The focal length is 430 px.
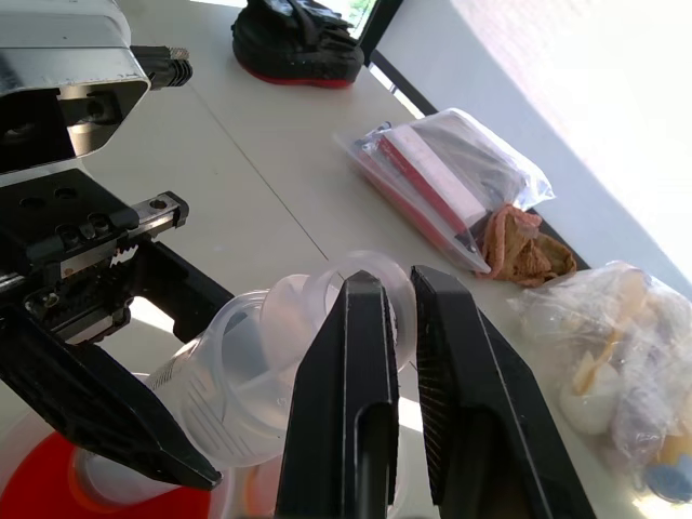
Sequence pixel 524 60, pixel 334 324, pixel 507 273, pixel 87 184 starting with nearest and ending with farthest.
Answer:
pixel 334 324, pixel 87 184, pixel 507 273, pixel 524 60

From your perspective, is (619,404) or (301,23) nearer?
(619,404)

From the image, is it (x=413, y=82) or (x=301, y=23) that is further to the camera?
(x=413, y=82)

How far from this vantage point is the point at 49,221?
0.386 ft

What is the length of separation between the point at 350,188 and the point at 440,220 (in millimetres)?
120

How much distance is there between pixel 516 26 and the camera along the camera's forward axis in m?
0.869

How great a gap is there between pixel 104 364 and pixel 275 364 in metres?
0.046

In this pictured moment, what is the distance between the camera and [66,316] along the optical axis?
13.9 cm

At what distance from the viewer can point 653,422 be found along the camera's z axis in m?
0.397

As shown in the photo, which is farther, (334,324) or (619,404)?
(619,404)

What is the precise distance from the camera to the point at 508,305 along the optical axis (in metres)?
0.540

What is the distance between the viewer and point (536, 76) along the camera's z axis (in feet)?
2.828

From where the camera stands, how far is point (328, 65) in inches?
25.93

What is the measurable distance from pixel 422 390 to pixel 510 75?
97.5cm

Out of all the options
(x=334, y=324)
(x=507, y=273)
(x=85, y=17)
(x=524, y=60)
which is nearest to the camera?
(x=334, y=324)

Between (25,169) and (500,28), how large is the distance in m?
0.991

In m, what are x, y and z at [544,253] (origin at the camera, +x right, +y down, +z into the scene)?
(0.279, -0.006, 0.585)

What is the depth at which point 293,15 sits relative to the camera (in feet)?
2.018

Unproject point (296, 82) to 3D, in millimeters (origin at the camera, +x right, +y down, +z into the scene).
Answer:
(-67, -268, 655)

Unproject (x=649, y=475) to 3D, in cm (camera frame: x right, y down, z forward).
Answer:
(28.3, 20.0, 38.9)

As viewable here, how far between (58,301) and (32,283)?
0.052 feet

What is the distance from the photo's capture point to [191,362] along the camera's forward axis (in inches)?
4.98

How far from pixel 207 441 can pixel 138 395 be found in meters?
0.023
